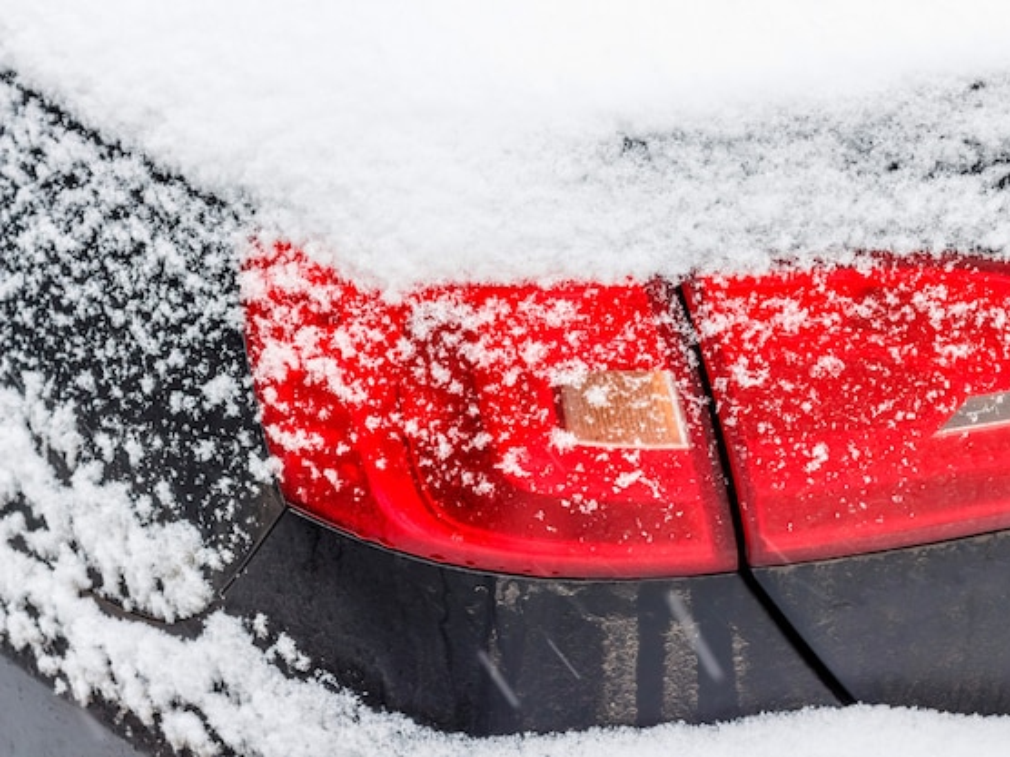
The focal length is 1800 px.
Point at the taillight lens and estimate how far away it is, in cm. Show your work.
Location: (489, 423)
Endpoints: (249, 351), (722, 489)
Size in the image = √((722 - 249)² + (489 - 351)²) = 493 px
True size ≈ 28.0 cm
Depth = focal length · true size / size in the image = 1800 · 28.0 / 493 = 102.2 cm
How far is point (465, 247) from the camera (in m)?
1.011
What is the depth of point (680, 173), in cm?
102.7
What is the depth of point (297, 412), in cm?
104.5
